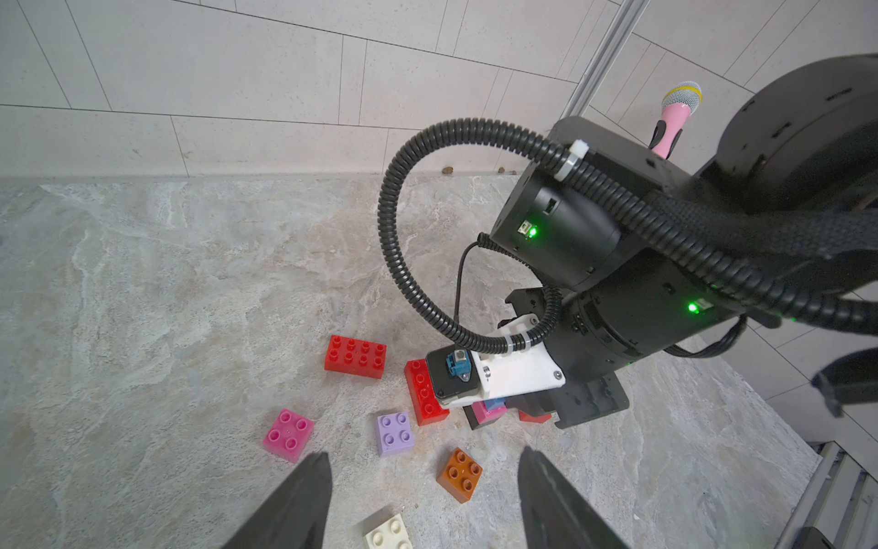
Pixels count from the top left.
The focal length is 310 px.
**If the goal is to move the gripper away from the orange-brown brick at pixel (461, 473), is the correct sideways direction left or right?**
Left

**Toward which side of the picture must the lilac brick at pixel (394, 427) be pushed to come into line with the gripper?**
Right

